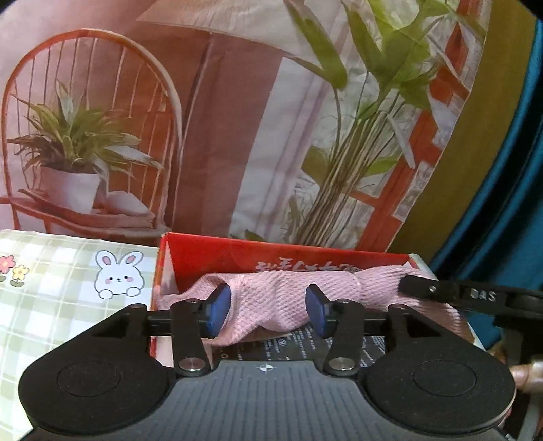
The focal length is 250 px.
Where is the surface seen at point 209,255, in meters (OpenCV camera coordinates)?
(-0.054, 0.026, 0.233)

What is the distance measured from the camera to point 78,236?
425 millimetres

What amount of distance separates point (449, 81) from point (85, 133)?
68.3cm

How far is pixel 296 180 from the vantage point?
1.484 feet

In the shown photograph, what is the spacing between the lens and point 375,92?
0.358 m

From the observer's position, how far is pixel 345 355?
0.206ft

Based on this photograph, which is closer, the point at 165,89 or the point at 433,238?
the point at 165,89

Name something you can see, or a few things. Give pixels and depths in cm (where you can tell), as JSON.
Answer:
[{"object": "pink knitted cloth", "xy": [285, 302]}, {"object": "blue curtain", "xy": [509, 204]}, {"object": "open red box", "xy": [238, 258], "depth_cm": 24.1}]

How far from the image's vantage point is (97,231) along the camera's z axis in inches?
17.02

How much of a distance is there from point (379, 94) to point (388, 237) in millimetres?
344

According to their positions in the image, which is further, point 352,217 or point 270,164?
point 352,217

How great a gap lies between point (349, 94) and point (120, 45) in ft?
1.214

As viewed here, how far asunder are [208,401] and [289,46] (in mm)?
401

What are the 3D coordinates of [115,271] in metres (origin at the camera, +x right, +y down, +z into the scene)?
(-0.212, 0.062, 0.304)

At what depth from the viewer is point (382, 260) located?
11.59 inches

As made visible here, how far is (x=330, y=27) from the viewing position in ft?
0.935

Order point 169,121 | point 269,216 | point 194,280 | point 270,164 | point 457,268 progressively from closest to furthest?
point 194,280 < point 169,121 < point 270,164 < point 269,216 < point 457,268

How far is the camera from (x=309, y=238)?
0.538 m
